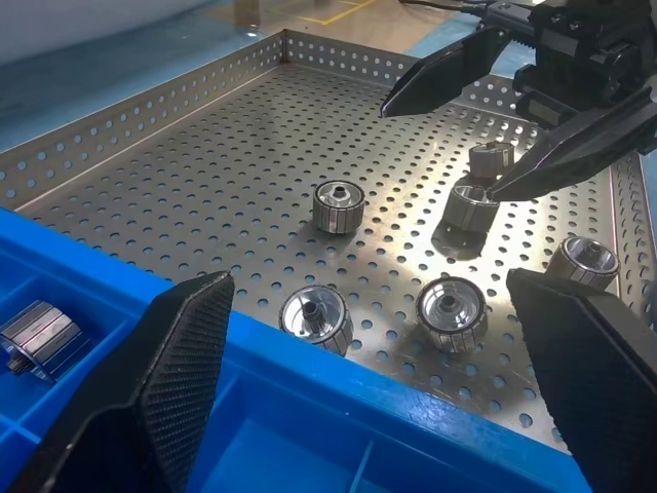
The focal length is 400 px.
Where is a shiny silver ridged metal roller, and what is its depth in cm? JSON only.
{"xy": [339, 200], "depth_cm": 27.4}
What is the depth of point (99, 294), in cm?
17.4
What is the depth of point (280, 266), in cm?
26.2
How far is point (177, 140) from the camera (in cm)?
38.1
